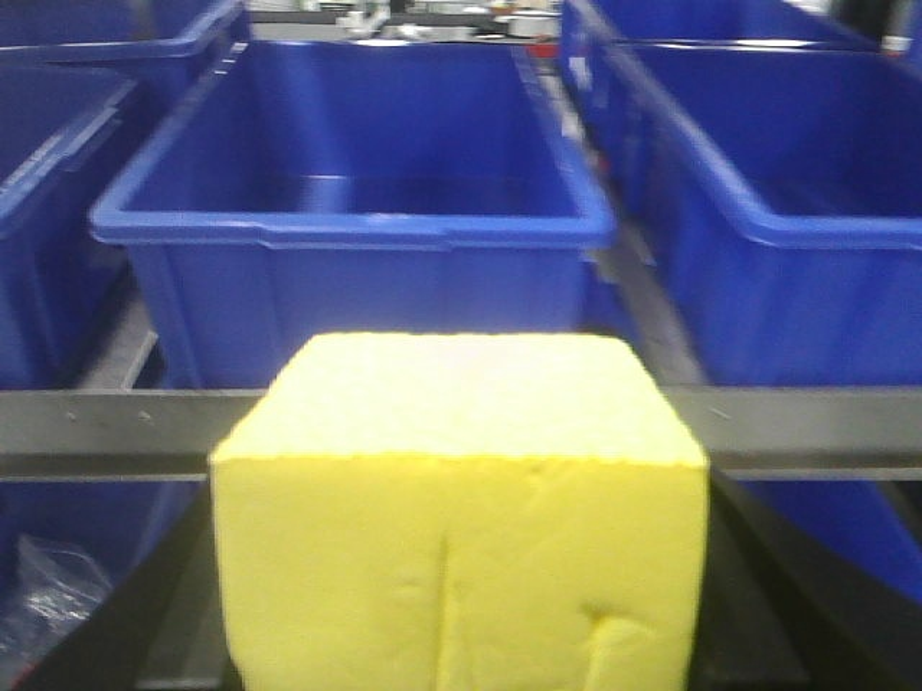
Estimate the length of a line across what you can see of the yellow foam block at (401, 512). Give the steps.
Physical size ≈ 5.5 cm
Edge pixels: (215, 512), (705, 512)
Apparent size = 705 − 215 = 490 px
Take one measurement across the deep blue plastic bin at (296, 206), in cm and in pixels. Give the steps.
Physical size ≈ 39.0 cm
Edge pixels: (106, 241), (579, 154)
Apparent size = √((579 − 106)² + (241 − 154)²) = 481 px
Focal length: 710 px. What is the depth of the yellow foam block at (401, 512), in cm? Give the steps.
Depth = focal length × physical size ÷ apparent size = 710 × 5.5 ÷ 490 = 8.0 cm
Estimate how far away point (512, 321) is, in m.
0.566
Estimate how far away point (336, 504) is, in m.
0.078
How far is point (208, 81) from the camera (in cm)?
73.6
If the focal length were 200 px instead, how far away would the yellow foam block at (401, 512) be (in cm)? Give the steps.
Depth = focal length × physical size ÷ apparent size = 200 × 5.5 ÷ 490 = 2.2 cm
